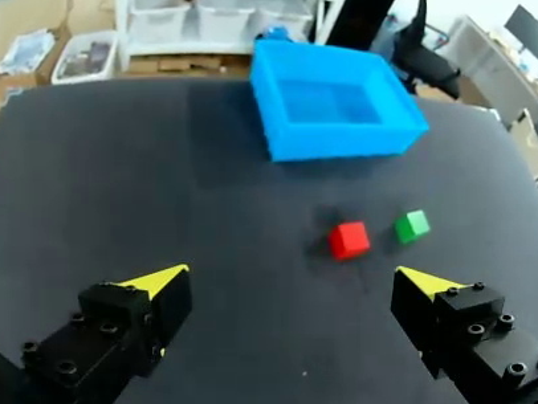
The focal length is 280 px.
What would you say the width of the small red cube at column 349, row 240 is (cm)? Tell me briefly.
Just about 4.2 cm.
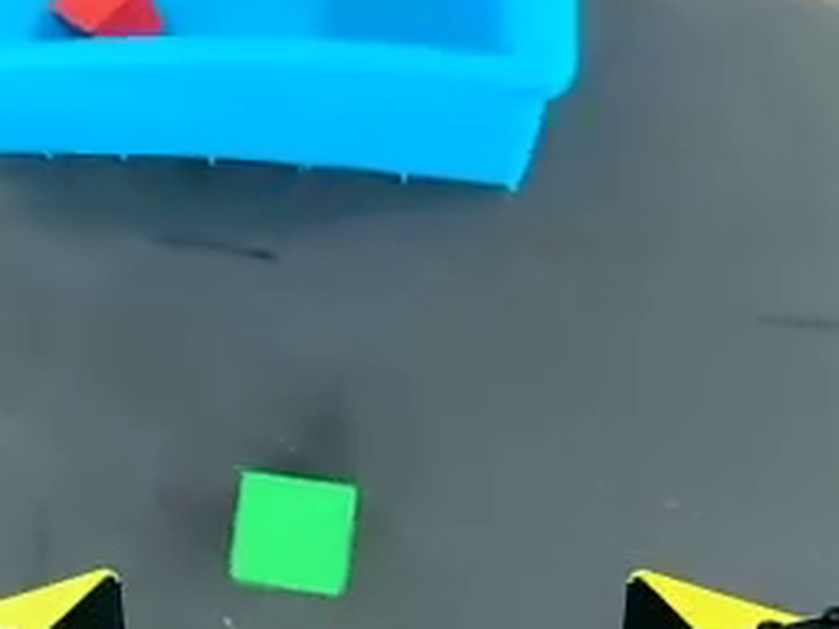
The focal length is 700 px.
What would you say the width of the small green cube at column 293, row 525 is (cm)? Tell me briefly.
Just about 3.2 cm.
